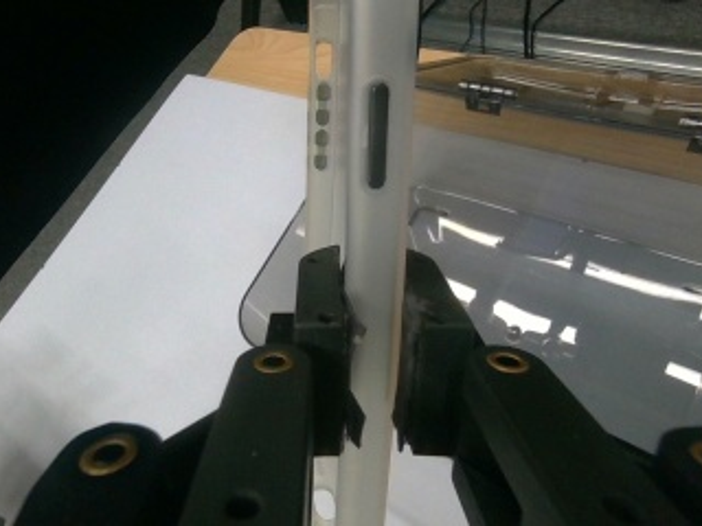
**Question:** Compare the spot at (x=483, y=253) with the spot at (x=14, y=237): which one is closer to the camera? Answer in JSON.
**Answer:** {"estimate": "spot at (x=483, y=253)"}

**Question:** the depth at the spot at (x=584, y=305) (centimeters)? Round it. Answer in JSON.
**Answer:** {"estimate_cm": 29}

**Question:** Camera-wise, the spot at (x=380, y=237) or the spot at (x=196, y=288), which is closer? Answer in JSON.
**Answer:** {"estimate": "spot at (x=380, y=237)"}

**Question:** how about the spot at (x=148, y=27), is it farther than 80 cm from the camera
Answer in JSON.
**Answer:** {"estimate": true}

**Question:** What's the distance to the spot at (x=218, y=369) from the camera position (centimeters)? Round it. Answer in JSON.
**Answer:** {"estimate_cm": 34}

